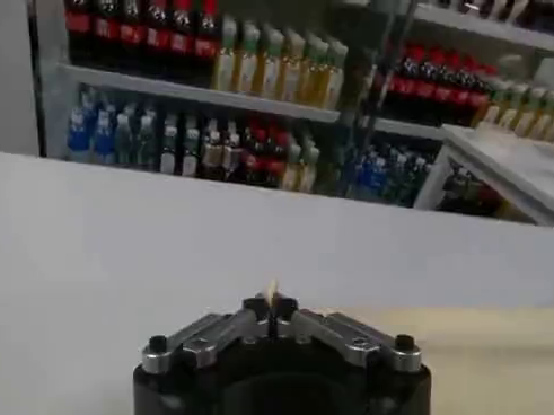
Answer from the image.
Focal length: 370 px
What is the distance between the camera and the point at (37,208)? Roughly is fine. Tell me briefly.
Looking through the camera, the point at (37,208) is about 37 cm away.
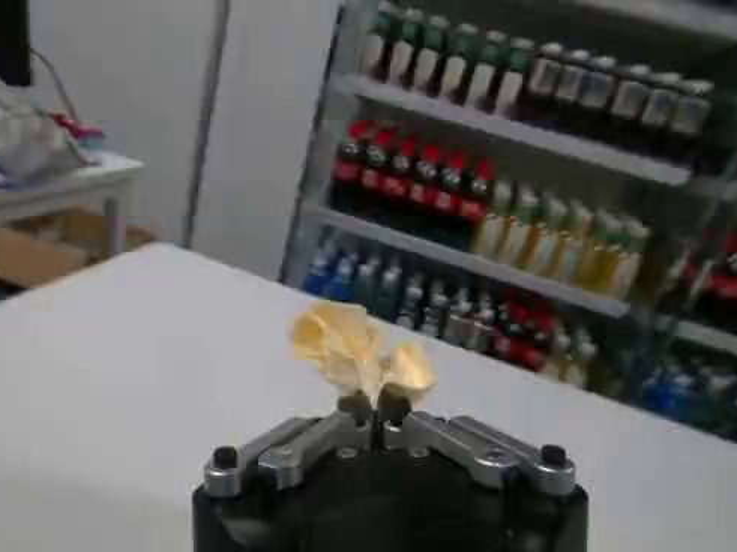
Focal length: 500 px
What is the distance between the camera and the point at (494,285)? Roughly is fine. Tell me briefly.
Looking through the camera, the point at (494,285) is about 155 cm away.
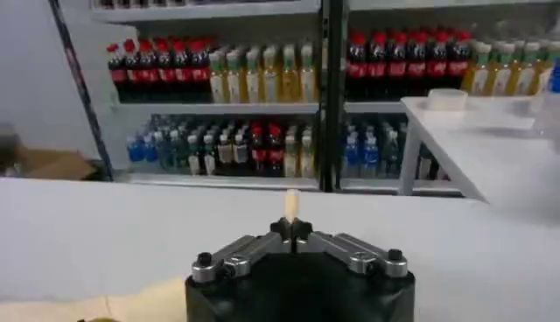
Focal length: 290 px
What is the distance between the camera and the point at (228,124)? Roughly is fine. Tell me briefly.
Looking through the camera, the point at (228,124) is about 139 cm away.
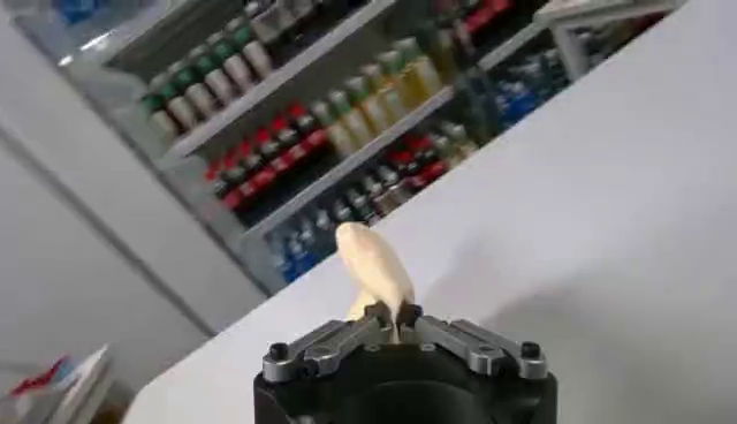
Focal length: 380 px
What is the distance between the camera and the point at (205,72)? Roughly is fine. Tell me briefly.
Looking through the camera, the point at (205,72) is about 118 cm away.
